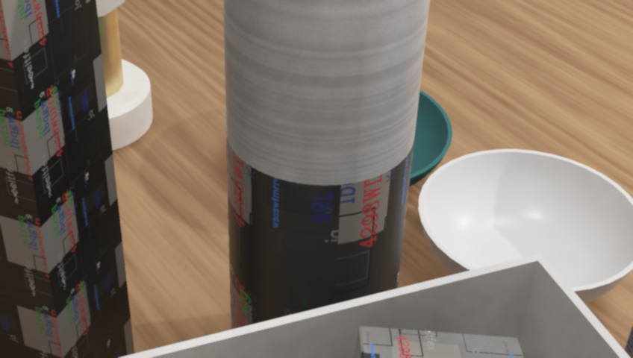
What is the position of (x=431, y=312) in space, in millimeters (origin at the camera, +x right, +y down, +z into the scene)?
(51, 60, 437)

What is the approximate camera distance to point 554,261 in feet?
2.04

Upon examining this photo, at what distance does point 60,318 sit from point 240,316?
9.4 cm

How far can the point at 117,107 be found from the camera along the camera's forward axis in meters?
0.69

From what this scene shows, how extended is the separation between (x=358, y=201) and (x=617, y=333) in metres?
0.23

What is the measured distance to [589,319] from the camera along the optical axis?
16.30 inches

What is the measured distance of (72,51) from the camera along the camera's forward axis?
0.40 metres

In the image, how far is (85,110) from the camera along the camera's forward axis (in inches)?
16.75

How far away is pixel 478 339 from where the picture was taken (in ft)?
1.29

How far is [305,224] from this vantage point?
0.44m

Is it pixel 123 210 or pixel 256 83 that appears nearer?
pixel 256 83

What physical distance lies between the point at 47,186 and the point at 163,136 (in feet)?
1.04

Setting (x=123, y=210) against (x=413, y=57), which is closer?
(x=413, y=57)

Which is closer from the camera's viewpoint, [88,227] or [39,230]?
[39,230]

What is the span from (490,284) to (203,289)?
0.21 metres

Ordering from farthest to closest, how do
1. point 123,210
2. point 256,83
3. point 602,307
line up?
point 123,210 > point 602,307 > point 256,83

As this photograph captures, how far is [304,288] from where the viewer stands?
461mm

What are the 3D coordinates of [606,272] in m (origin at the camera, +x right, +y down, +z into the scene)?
(0.176, 0.057, 0.595)

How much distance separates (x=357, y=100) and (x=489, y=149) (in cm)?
34.2

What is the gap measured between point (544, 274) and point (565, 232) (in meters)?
0.20

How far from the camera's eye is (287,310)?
1.549 ft

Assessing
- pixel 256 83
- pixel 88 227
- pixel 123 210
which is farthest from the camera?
pixel 123 210

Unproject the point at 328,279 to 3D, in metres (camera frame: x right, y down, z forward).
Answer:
(0.005, 0.047, 0.458)
